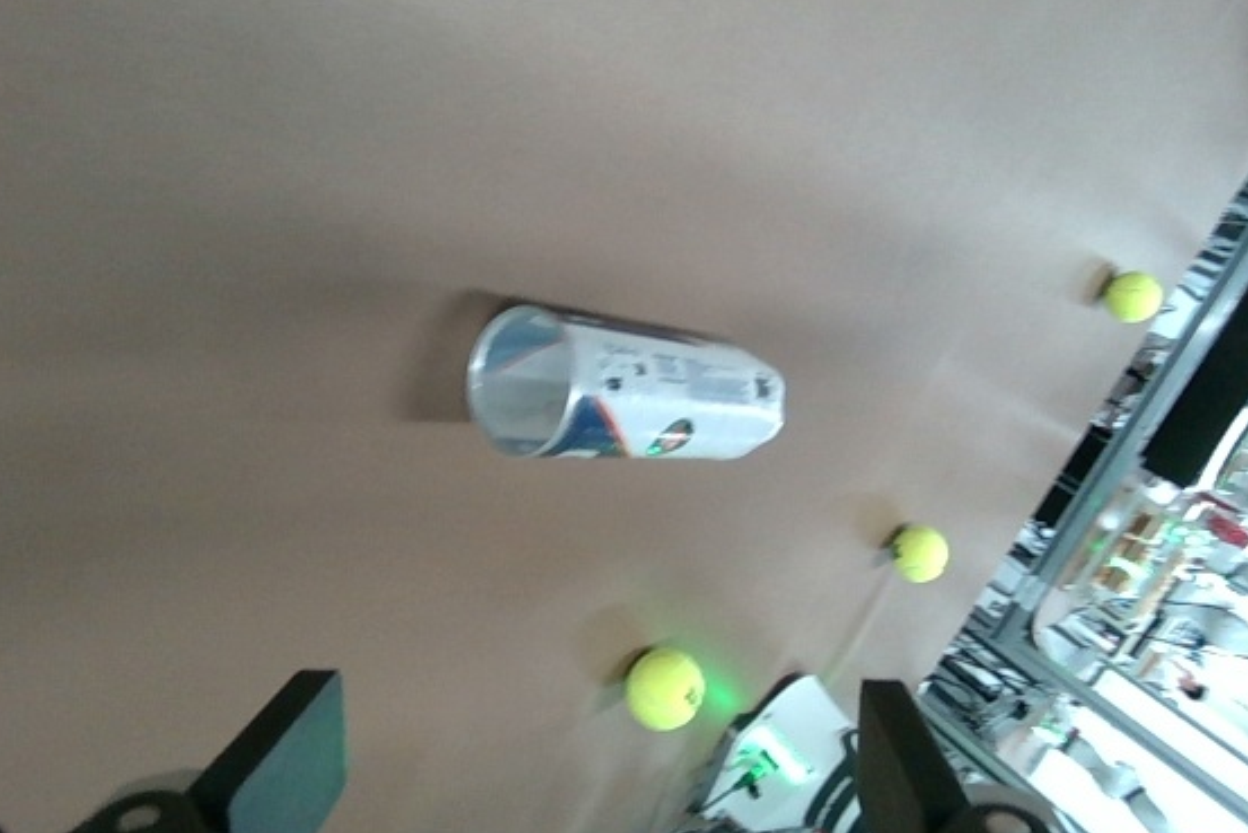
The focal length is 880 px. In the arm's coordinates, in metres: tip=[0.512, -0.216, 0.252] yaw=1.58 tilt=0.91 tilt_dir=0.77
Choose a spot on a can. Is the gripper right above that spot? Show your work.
Can: at (567, 384)
Spot straight below the gripper: (147, 232)
Gap right in the picture ≈ 0.137 m
Gap up in the picture ≈ -0.114 m
Picture right, in the arm's axes = (cos(yaw), sin(yaw)) = (cos(1.58), sin(1.58)) = (-0.009, 1.000)
Picture up, in the arm's axes = (-sin(yaw), cos(yaw)) = (-1.000, -0.009)
Move = gap right * picture right + gap up * picture up = 0.137 * (-0.009, 1.000) + (-0.114) * (-1.000, -0.009) = (0.113, 0.138) m
Goal = tip + move = (0.512, -0.216) + (0.113, 0.138) = (0.625, -0.078) m
Distance to move = sqrt(0.113^2 + 0.138^2) = 0.178 m
Lined up (within 0.02 m)? 0.178 >= 0.02, so no
